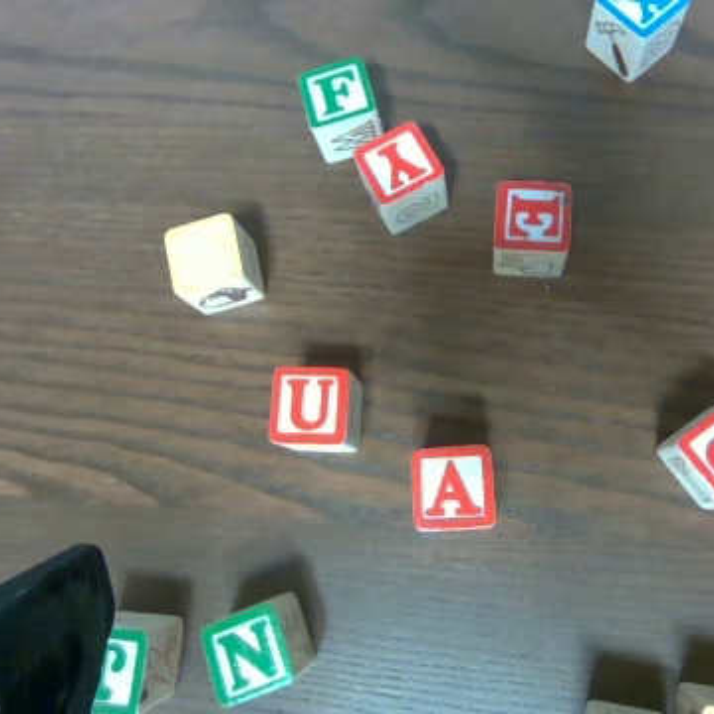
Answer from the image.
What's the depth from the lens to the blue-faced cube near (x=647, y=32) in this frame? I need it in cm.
27.3
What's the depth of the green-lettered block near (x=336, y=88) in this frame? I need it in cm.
28.3
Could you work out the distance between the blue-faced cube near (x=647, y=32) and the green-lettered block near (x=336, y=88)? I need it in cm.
13.6
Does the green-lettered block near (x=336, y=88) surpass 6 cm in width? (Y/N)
N
